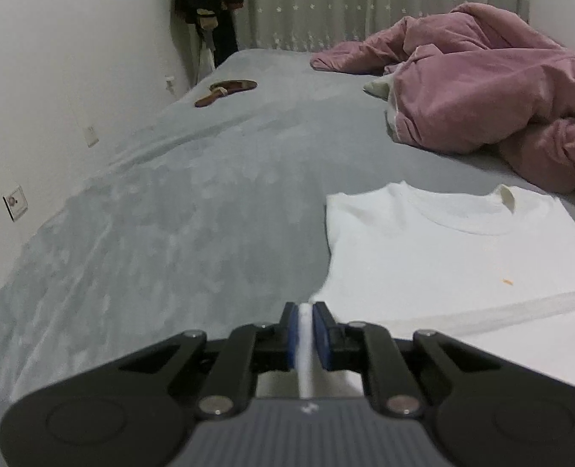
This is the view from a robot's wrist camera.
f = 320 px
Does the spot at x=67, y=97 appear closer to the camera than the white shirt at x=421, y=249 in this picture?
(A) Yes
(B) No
B
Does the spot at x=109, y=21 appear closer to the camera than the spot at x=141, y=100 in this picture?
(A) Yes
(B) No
A
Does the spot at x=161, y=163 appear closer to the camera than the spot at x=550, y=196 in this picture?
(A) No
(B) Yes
A
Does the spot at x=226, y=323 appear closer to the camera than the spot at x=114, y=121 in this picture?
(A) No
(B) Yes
B
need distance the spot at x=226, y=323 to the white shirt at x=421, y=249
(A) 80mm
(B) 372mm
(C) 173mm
C
